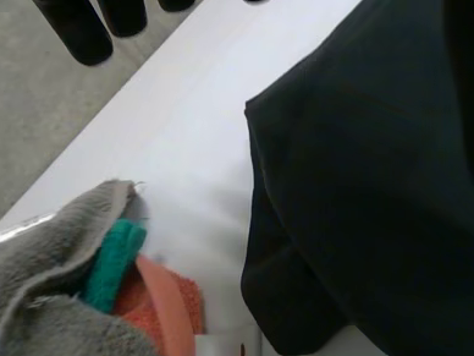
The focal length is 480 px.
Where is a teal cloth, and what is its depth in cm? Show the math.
Location: (116, 261)
Opposite edges: (97, 256), (129, 271)
Size in the image = sqrt((129 - 97)**2 + (271 - 256)**2) = 35 px
Real size ~ 1.9 cm
Distance = focal length * real size / size in the image = 480 * 1.9 / 35 = 26.1 cm
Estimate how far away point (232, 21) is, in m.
0.561
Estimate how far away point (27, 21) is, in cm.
52.5
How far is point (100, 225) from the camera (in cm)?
26.9
